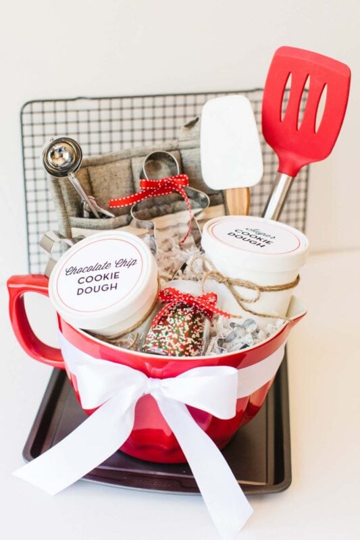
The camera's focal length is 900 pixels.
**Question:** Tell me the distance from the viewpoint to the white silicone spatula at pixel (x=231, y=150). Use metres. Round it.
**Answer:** 0.95 metres

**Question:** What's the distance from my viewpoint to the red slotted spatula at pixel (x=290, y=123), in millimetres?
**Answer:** 952 millimetres

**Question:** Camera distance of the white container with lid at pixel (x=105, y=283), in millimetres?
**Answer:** 796 millimetres

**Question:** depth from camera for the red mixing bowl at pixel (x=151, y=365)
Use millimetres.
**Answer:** 773 millimetres

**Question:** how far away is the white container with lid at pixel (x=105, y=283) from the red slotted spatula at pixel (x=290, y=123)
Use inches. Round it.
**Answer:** 12 inches

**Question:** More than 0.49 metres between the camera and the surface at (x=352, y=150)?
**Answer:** yep

